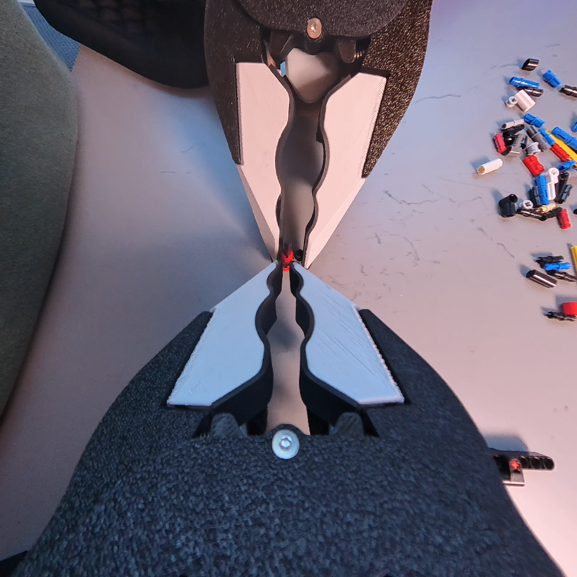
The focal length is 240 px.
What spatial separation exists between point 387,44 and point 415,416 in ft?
0.464

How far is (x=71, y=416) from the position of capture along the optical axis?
5.93 inches

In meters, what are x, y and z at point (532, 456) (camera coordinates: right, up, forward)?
(0.145, -0.100, 0.144)

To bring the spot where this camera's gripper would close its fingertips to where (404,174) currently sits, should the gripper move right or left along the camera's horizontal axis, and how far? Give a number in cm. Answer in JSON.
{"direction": "right", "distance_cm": 9.1}

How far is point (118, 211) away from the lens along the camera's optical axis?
0.583 ft

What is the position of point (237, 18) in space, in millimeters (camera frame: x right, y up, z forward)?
(-21, 112, 101)

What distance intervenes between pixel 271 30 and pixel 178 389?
0.143 meters

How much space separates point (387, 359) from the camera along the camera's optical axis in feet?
0.249

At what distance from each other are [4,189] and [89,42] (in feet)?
0.505

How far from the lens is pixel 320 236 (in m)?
0.149

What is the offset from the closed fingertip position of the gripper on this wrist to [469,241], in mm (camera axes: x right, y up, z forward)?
(136, 21, 30)

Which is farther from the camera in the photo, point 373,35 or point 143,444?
point 373,35

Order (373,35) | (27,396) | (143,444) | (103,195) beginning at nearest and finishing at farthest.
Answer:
(143,444), (373,35), (27,396), (103,195)

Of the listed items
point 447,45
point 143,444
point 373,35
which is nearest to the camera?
point 143,444

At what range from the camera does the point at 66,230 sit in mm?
174

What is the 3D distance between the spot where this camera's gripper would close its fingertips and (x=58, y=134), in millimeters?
188

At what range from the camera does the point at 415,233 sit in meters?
0.182

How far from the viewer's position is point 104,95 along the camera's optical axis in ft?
0.642

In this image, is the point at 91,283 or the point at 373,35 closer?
the point at 373,35

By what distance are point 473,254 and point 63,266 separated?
29.5 centimetres

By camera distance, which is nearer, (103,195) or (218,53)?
(218,53)

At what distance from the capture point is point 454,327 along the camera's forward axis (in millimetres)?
169

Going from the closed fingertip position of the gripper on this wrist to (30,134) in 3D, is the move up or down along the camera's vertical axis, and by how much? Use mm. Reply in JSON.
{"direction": "up", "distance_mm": 83}

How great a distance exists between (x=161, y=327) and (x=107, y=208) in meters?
0.098

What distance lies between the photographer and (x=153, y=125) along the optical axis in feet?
0.630

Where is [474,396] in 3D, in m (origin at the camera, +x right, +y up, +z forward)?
(0.124, -0.072, 0.161)

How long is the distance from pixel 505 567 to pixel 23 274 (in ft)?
0.753
